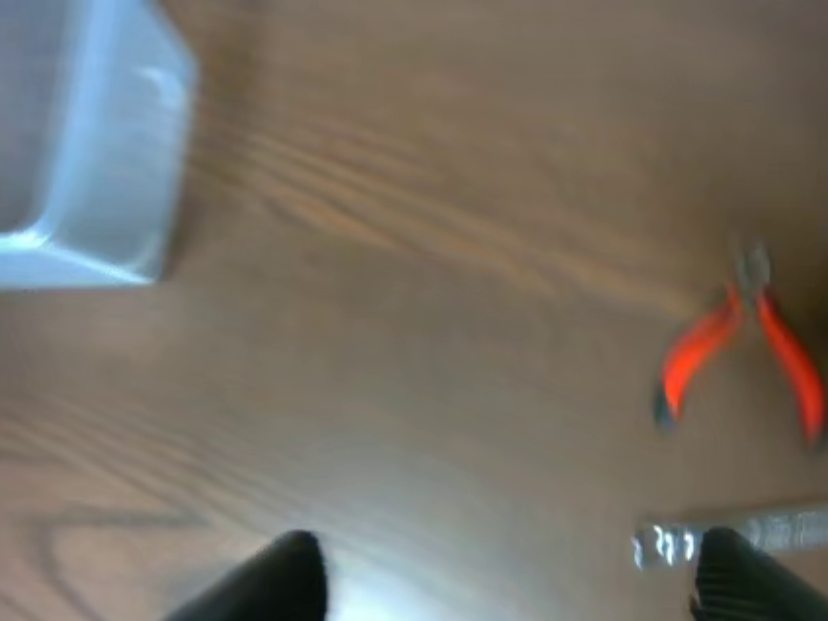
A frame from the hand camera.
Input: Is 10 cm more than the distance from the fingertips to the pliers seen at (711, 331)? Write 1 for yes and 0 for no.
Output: 0
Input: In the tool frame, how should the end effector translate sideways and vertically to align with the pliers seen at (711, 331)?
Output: right 11.2 cm and down 6.2 cm
